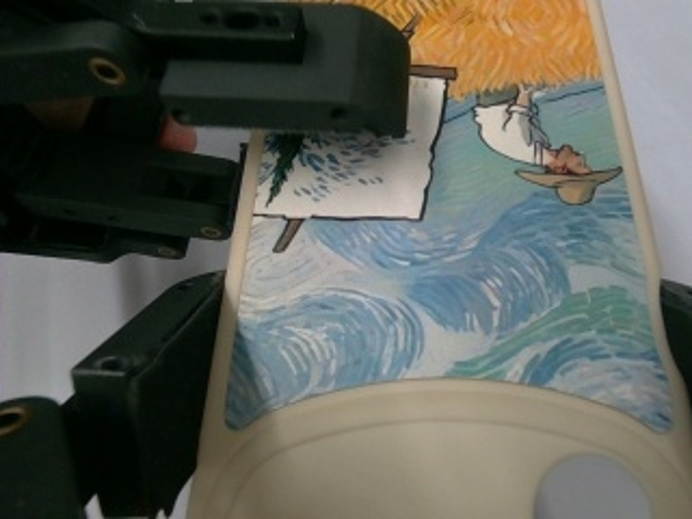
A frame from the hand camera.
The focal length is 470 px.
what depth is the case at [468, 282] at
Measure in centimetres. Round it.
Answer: approx. 8 centimetres
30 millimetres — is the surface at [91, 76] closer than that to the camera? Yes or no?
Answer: no
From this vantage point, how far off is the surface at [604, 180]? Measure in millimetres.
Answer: approx. 79 millimetres
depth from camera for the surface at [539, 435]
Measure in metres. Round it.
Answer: approx. 0.07 metres
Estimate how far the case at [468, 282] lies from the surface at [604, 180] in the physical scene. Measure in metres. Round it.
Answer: approx. 0.03 metres
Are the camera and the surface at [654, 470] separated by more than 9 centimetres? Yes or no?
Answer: no
